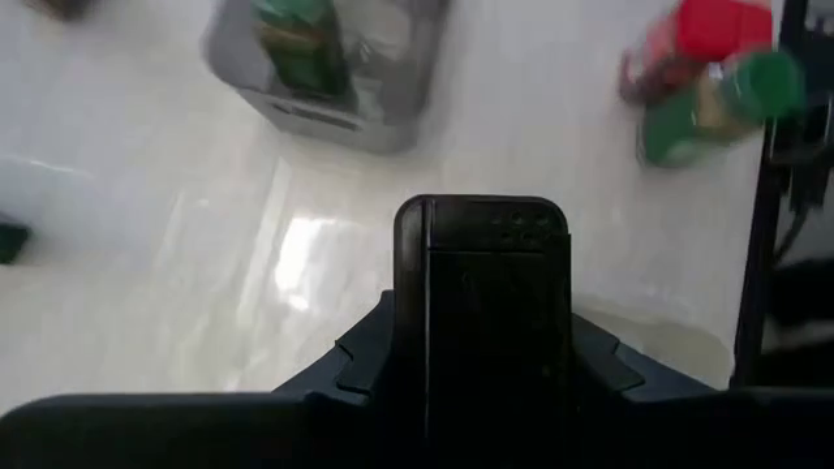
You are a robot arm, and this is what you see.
**I'm curious how wide the green-lidded jar at (746, 91) is.
[A] 49 millimetres [B] 79 millimetres**
A

